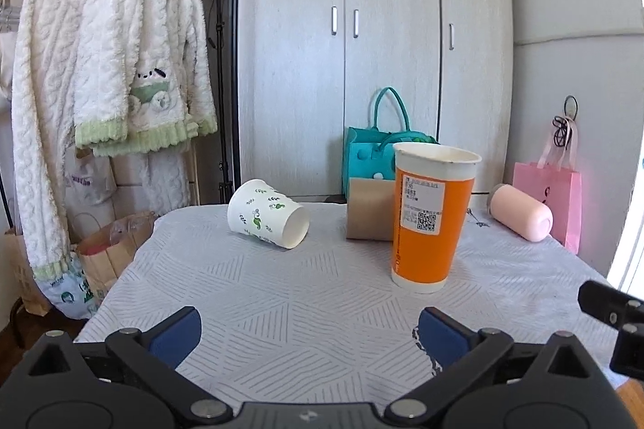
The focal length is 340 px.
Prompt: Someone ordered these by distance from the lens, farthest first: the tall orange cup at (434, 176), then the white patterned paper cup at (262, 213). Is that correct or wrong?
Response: Wrong.

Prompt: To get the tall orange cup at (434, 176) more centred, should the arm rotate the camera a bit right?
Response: Yes.

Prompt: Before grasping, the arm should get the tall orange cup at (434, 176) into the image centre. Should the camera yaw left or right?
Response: Right.

